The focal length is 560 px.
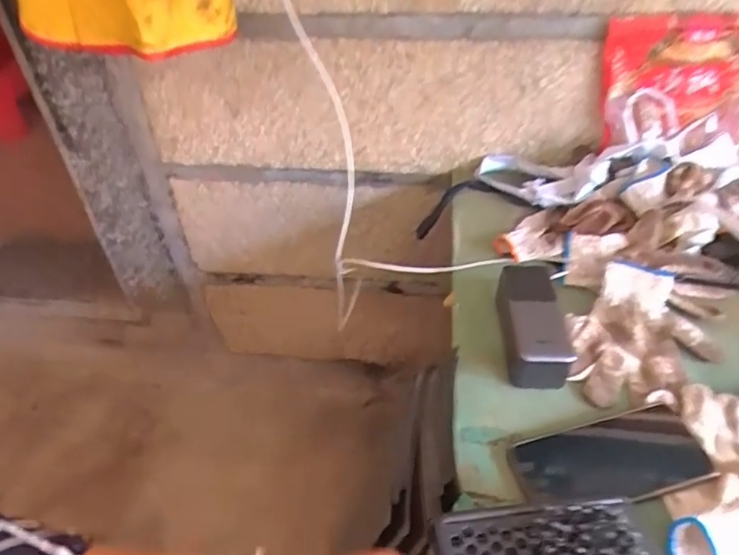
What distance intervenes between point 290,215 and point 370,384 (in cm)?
47.7

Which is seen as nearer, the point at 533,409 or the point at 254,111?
the point at 533,409

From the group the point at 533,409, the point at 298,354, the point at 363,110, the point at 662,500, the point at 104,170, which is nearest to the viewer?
the point at 662,500

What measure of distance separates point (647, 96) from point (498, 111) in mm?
186

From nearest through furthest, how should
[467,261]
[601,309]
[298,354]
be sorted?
1. [601,309]
2. [467,261]
3. [298,354]

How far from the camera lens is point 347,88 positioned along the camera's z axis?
2.560 ft

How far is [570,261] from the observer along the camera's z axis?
0.660 metres

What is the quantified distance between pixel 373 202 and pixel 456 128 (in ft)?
0.643

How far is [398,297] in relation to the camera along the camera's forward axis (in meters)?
1.068

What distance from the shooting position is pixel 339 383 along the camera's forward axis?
4.169 ft

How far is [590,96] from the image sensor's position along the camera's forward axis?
732 millimetres

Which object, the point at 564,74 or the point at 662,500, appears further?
the point at 564,74

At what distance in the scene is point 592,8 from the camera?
66.0 cm

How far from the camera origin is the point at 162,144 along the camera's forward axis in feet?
3.018

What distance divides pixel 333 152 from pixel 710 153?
1.722 feet

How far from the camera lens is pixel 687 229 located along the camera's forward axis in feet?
2.192

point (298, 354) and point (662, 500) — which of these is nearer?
point (662, 500)

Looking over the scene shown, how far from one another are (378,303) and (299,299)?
15.8 cm

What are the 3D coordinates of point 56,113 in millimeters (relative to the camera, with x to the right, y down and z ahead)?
(-499, -261, 890)

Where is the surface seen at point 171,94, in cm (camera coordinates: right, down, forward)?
(-29.7, -27.3, 83.5)

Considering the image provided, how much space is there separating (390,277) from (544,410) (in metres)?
0.526

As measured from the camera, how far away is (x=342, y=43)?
0.731m

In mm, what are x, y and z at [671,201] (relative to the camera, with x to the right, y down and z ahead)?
(374, -94, 693)
